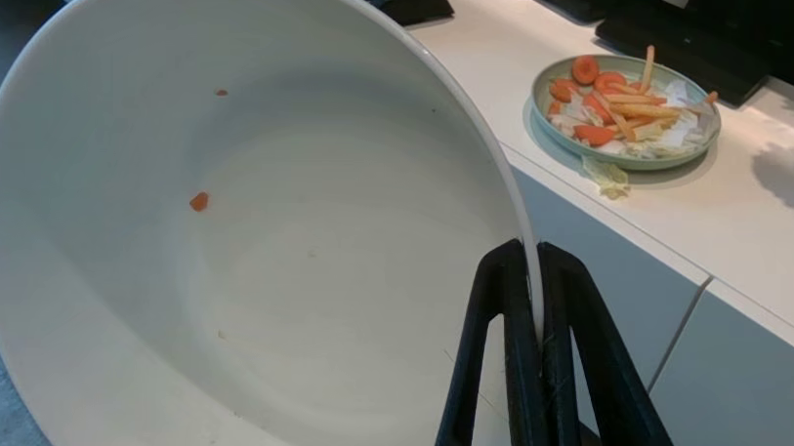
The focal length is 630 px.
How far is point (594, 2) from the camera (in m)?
0.822
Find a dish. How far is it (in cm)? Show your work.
Position in the image: (671, 88)
Edges: (533, 83), (715, 139)
Size in pixels = √((715 - 533)² + (139 - 83)²) = 190 px
Physical size ≈ 19.7 cm
Depth = focal length × physical size / size in pixels = 630 × 19.7 / 190 = 65.3 cm
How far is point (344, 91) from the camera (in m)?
0.151
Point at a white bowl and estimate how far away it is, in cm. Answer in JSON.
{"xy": [324, 275], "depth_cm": 17.5}
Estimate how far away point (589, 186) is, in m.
0.597
